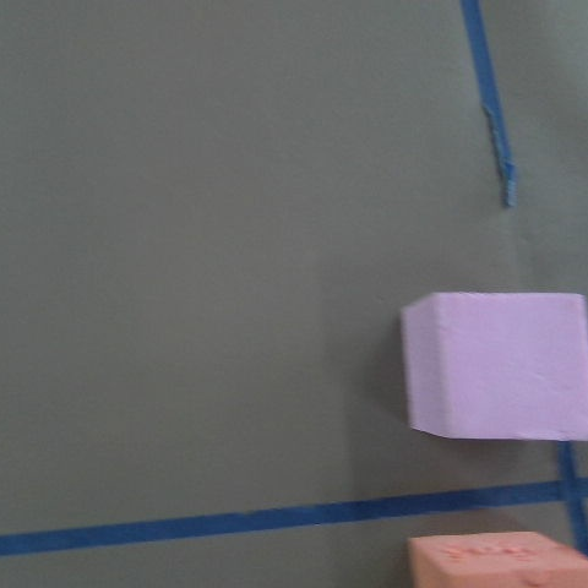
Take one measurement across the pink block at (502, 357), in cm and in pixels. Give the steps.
Actual size ≈ 6.3 cm
Endpoints: (502, 293), (502, 439)
Size in pixels = 439 − 293 = 146 px
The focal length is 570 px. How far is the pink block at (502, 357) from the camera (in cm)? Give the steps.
Depth = focal length × actual size / size in pixels = 570 × 6.3 / 146 = 24.6 cm
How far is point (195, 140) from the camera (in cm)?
32.6
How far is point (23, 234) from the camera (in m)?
0.318
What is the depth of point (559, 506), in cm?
29.0
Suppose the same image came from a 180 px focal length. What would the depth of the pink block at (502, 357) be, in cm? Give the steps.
Depth = focal length × actual size / size in pixels = 180 × 6.3 / 146 = 7.8 cm
